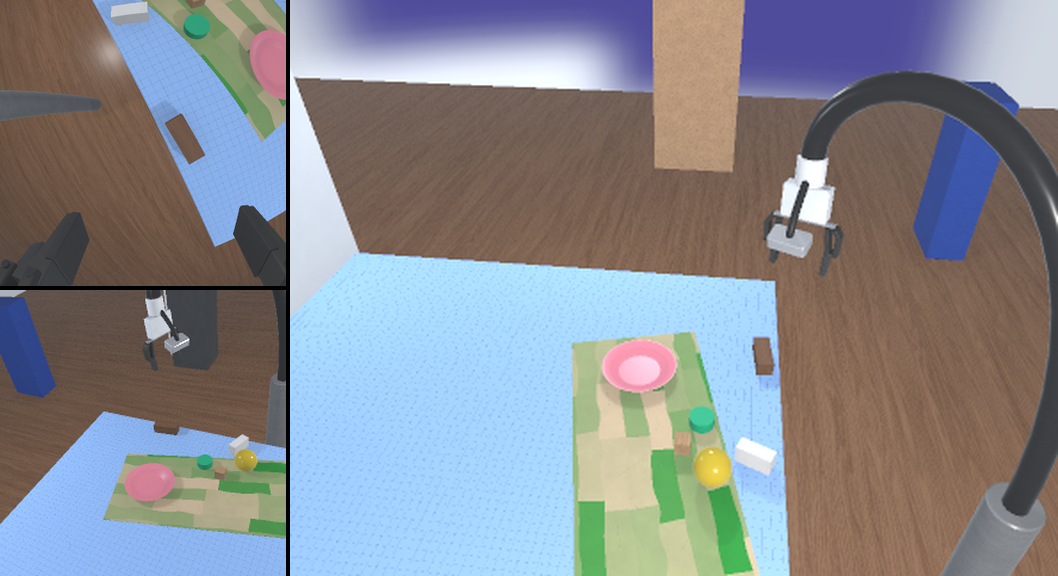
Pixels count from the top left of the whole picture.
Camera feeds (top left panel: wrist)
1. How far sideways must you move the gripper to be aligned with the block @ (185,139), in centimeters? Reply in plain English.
Probably 4.8 cm right.
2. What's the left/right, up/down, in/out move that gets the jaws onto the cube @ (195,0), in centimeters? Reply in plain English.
I'd say 7.1 cm right, 26.9 cm up and 23.7 cm forward.
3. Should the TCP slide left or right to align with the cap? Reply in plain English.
Should be right.
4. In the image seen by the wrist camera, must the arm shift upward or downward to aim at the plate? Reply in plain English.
Up in the wrist-cam view.
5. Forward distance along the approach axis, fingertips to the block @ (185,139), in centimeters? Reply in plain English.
Something like 22.2 cm.
